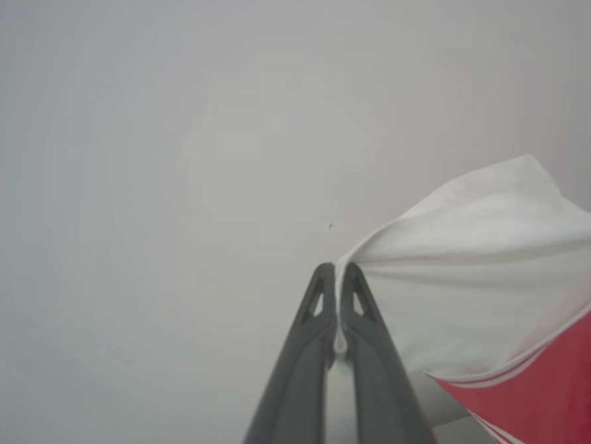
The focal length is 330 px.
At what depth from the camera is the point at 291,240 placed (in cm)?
42.8

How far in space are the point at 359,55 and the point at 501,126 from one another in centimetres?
17.5

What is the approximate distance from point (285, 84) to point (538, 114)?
280 millimetres

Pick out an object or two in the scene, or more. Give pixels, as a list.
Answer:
- held sleeve (497, 254)
- garment (583, 373)

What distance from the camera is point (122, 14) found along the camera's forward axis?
34.5 cm

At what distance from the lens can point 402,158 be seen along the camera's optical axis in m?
0.359

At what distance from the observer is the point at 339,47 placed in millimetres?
344

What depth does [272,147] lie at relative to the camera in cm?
38.9

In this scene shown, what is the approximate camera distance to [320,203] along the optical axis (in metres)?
0.405

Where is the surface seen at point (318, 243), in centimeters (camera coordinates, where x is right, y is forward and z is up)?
(3.0, 42.2, -2.7)

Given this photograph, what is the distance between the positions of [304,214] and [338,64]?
179 millimetres

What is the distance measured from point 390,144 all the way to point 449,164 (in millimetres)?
71

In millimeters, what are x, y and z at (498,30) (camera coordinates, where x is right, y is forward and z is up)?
(209, 301, 200)

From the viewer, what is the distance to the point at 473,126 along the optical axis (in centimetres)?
33.0

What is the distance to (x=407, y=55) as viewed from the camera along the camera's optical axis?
1.085ft
